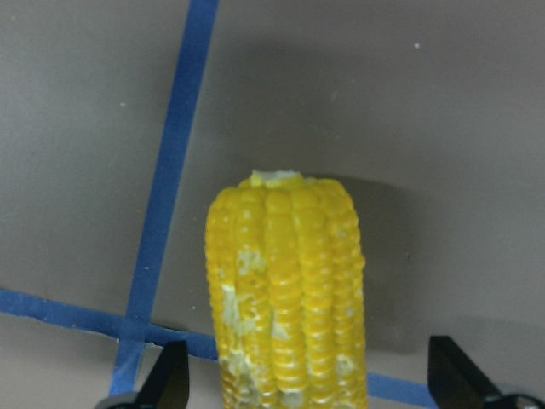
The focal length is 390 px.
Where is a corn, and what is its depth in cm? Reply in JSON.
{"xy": [284, 259], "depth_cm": 10.8}
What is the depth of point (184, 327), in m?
0.160
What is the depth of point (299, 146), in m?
0.150
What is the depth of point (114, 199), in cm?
15.3
